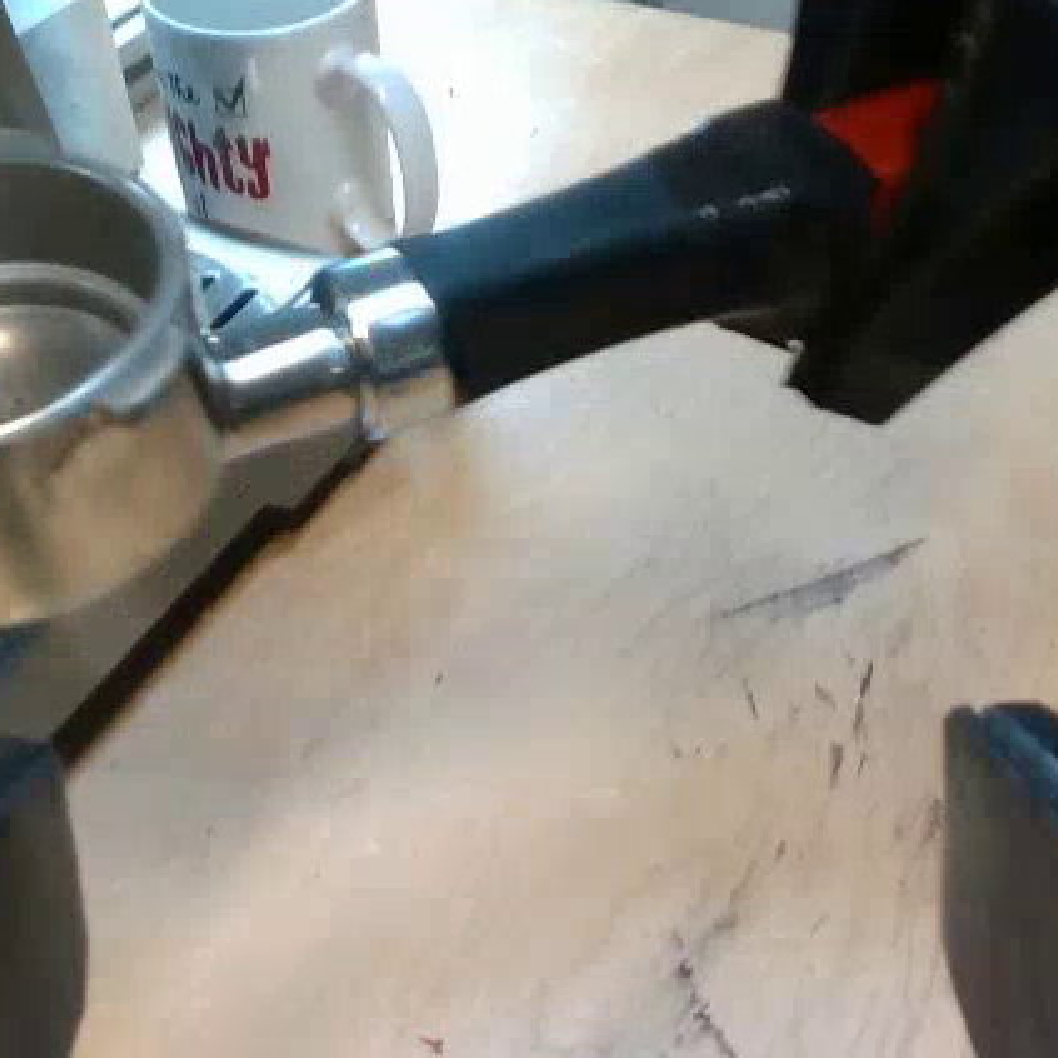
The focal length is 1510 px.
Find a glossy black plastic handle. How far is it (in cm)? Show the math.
Position in the image: (731, 218)
Opposite edges: (444, 329), (864, 166)
Span in pixels = sqrt((864 - 444)^2 + (329 - 166)^2) = 451 px
Physical span: about 6.7 cm
Distance = focal length * physical span / span in pixels = 1510 * 6.7 / 451 = 22.4 cm
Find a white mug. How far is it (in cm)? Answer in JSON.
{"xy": [286, 106], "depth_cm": 51.8}
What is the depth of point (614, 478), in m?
0.474
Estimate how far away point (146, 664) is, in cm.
42.6
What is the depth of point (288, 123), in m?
0.523
